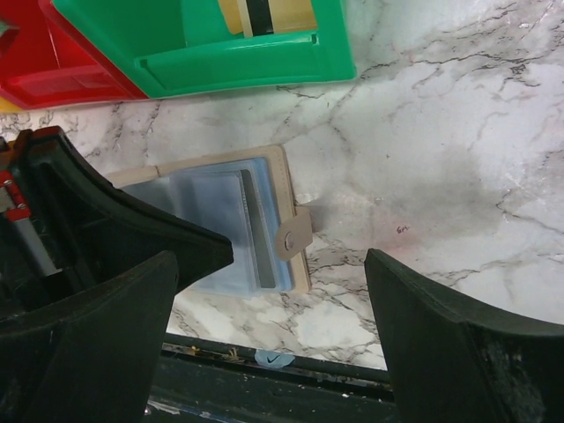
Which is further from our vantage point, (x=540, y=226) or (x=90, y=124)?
(x=90, y=124)

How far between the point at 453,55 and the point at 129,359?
18.7 centimetres

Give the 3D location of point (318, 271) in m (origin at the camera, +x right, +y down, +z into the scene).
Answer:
(0.023, 0.040, 0.236)

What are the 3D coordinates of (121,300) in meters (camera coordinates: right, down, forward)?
(-0.046, 0.025, 0.097)

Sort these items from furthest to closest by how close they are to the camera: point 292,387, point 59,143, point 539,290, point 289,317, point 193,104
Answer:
point 292,387 > point 289,317 > point 193,104 > point 539,290 > point 59,143

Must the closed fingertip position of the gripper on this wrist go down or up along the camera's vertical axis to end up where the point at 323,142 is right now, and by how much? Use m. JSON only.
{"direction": "up", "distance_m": 0.062}

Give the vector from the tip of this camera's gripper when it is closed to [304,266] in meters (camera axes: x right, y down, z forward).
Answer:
(0.020, 0.017, 0.089)

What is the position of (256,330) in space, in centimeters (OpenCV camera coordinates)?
(-2.3, 9.4, 27.7)

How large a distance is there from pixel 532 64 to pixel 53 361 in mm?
207

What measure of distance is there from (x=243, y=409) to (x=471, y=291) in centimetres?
23.3

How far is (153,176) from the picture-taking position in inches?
10.20

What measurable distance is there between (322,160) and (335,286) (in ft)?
0.28

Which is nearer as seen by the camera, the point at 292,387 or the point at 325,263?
the point at 325,263

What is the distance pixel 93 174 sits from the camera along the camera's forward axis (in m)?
0.18

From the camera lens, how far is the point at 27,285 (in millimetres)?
144

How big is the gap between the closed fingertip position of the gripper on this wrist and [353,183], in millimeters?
83

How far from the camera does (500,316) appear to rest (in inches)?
3.00

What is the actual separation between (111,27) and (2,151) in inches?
2.97

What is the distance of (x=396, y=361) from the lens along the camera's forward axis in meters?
0.11

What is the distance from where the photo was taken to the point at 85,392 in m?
0.08

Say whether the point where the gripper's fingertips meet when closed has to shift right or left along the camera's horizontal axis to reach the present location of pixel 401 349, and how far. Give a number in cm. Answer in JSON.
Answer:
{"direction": "right", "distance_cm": 4.2}

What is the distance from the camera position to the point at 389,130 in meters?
0.19

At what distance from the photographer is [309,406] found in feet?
0.94

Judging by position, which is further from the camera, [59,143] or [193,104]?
[193,104]

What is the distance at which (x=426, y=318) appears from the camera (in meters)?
0.09

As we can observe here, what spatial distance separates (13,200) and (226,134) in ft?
0.42

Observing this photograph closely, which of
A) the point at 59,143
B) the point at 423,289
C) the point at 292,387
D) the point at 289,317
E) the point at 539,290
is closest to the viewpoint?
the point at 423,289
